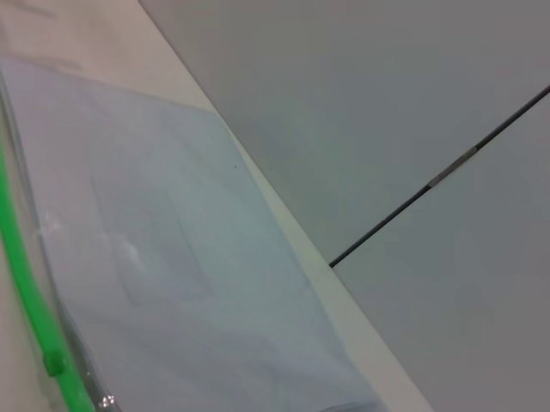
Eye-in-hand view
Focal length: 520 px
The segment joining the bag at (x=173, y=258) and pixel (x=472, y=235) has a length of 8.8 inches.
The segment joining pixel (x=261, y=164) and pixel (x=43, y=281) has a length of 10.4 inches.
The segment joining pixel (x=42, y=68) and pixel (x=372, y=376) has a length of 13.2 inches.
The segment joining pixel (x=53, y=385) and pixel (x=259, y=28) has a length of 14.0 inches.
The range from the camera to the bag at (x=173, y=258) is 13.3 inches.
